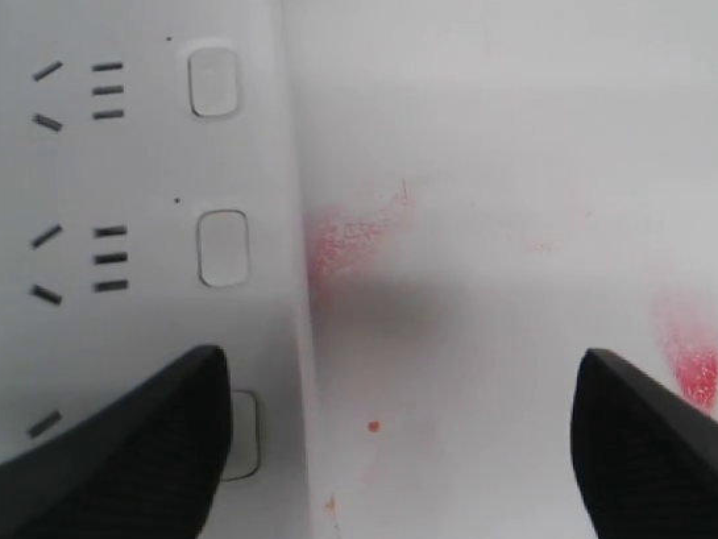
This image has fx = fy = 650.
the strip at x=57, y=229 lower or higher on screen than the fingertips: higher
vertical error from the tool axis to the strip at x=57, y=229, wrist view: up 1 in
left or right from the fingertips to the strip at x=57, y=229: left
